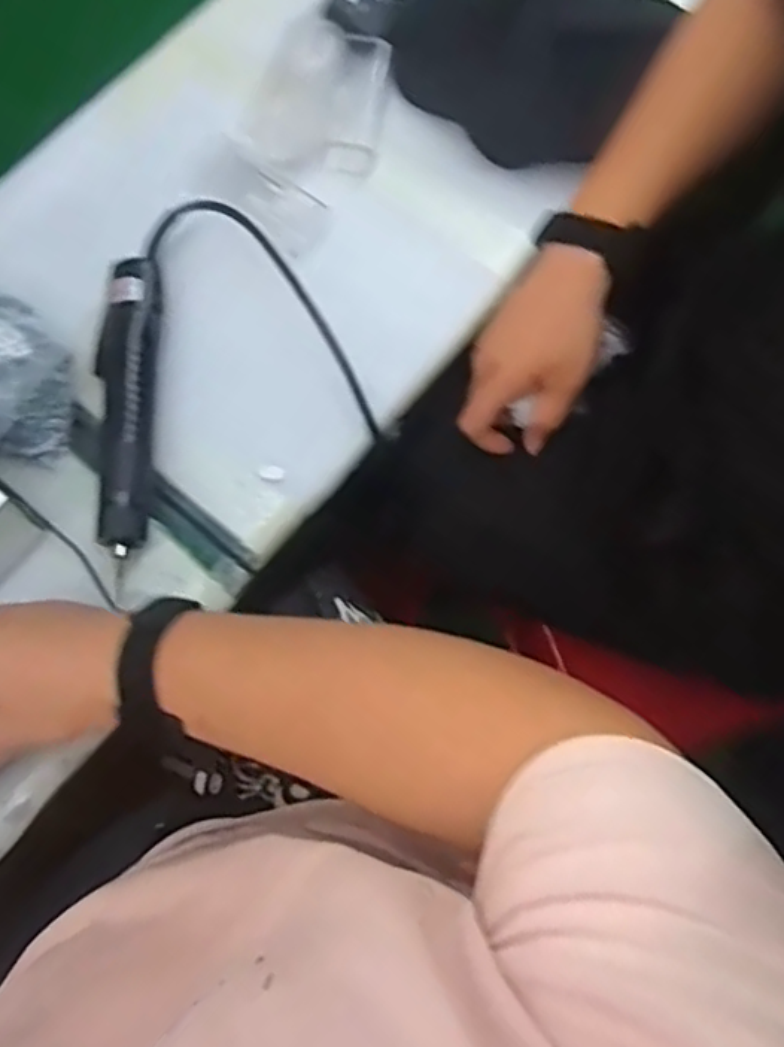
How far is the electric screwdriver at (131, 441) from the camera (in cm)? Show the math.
Opposite edges: (133, 257), (116, 587)
True span parallel to the image plane ≈ 21.8 cm
Span in pixels = √((133 - 116)² + (587 - 257)²) = 330 px
Focal length ≈ 880 px
Distance = focal length × true span / span in pixels = 880 × 21.8 / 330 = 58.1 cm
